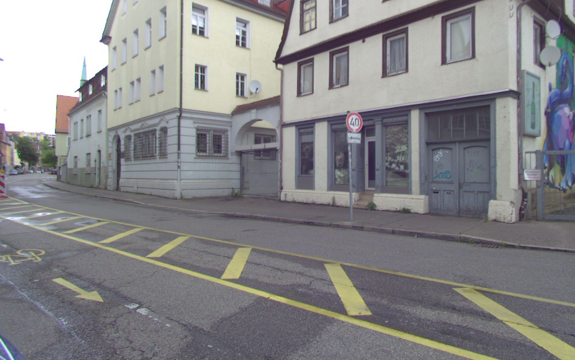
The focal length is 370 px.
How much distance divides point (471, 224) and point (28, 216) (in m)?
14.2

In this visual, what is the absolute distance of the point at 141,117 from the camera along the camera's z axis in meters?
22.5

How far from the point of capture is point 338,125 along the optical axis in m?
15.1

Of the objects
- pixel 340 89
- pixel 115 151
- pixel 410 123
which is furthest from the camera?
pixel 115 151

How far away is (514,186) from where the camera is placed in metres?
10.3

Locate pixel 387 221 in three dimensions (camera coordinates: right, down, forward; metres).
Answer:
(2.92, 1.18, 10.75)

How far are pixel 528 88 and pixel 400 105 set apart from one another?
3819 mm

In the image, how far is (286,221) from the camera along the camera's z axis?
1184cm

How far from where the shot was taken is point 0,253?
6935 mm

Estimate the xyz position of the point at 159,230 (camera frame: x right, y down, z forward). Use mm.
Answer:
(-3276, 1246, 9681)

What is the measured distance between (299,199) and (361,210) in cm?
358

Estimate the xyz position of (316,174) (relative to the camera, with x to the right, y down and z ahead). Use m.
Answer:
(1.25, -0.26, 15.93)

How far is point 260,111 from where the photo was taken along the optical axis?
62.7ft

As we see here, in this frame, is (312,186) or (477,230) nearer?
(477,230)

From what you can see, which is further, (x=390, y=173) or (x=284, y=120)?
(x=284, y=120)

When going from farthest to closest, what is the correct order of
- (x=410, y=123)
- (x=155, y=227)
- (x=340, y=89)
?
1. (x=340, y=89)
2. (x=410, y=123)
3. (x=155, y=227)

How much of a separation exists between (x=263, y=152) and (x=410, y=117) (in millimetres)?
9084

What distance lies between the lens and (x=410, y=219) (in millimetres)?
11140

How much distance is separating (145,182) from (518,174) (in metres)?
18.9

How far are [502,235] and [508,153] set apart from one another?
286 cm

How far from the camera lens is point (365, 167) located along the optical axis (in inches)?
580

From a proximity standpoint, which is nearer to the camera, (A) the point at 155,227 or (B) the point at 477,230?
(B) the point at 477,230

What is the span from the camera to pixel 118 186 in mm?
27185
